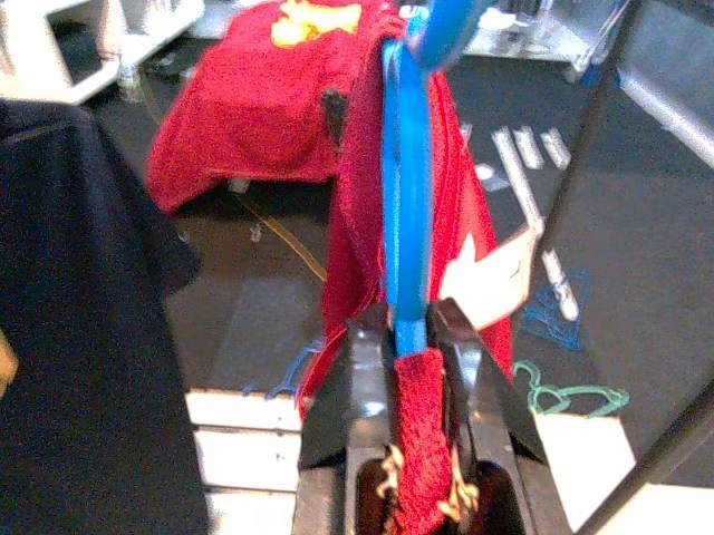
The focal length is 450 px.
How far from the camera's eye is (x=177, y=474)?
1.621 feet

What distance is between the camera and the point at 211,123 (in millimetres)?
1149

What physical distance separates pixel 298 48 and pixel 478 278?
120.9 centimetres

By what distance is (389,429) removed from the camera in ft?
0.211

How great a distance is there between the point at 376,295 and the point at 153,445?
1.399 feet

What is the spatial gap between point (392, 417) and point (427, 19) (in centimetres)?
6.2

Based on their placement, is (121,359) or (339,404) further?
(121,359)

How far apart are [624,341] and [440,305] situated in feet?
3.745

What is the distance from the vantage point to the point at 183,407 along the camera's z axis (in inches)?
18.34

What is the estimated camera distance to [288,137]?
3.780 ft

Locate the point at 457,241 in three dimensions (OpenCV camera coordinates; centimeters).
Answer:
(2.8, -0.6, 12.8)

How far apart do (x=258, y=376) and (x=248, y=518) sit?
0.277 meters

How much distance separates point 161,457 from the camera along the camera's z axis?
0.467 m

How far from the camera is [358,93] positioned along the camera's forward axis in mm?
119

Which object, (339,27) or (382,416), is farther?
(339,27)

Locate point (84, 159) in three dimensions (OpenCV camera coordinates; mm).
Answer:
(-197, -74, 322)

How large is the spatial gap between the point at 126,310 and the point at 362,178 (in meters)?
0.325

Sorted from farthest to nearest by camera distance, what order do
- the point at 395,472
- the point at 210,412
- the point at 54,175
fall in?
the point at 210,412 > the point at 54,175 > the point at 395,472

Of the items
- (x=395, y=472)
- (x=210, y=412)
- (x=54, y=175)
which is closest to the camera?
(x=395, y=472)

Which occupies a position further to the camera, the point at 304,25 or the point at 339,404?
the point at 304,25

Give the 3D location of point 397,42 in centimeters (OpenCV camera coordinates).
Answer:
(0.8, -4.3, 8.9)

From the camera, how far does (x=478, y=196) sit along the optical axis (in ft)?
0.475

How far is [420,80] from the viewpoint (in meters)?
0.082
